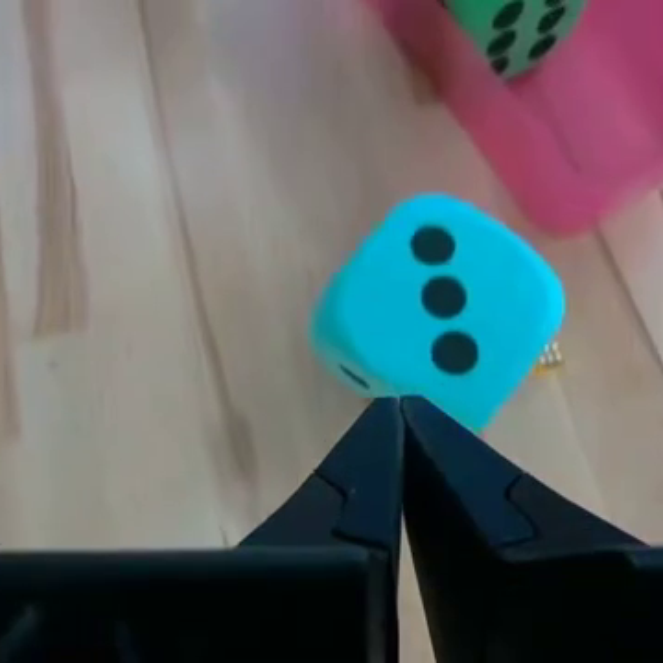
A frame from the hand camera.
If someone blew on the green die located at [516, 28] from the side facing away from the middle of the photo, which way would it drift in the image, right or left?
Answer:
left
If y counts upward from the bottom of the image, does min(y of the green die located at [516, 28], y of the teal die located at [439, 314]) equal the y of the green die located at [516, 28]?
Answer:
no
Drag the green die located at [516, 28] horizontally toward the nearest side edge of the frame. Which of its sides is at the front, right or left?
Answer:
right
